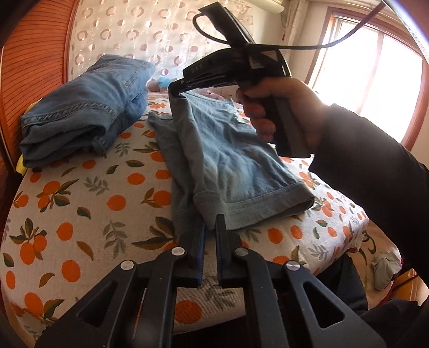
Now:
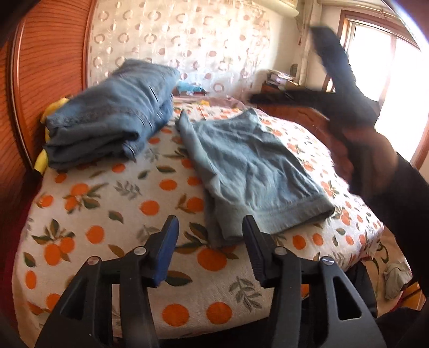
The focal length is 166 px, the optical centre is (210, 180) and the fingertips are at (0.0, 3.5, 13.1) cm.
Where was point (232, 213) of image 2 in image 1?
[203, 205]
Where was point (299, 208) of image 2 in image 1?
[276, 199]
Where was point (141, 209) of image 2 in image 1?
[108, 204]
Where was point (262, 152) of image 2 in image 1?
[237, 143]
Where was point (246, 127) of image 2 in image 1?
[222, 119]
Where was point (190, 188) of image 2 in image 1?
[158, 181]
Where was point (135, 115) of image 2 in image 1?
[103, 110]
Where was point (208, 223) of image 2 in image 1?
[175, 217]
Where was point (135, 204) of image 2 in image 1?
[102, 200]
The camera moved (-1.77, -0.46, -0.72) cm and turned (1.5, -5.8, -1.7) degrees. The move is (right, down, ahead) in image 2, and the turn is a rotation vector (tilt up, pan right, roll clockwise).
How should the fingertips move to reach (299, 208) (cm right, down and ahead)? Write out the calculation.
In image 1: (276, 199)
Lens distortion: too large to triangulate
Depth by eye ≈ 19.2 cm
Right of the camera ≈ 11.6 cm
Down from the camera ≈ 3.8 cm
Offset = (right, down, depth) - fingertips = (11.6, 3.8, 19.2) - (0.0, 3.5, 13.1) = (11.6, 0.3, 6.1) cm
Would closing now pinch that exact spot? no
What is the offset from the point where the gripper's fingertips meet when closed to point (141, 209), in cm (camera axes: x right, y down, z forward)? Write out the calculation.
In image 1: (108, 204)
Lens distortion: too large to triangulate
Depth by eye ≈ 16.5 cm
Right of the camera ≈ -7.4 cm
Down from the camera ≈ 3.1 cm
Offset = (right, down, depth) - fingertips = (-7.4, 3.1, 16.5) - (0.0, 3.5, 13.1) = (-7.4, -0.4, 3.4) cm
Would closing now pinch that exact spot? no
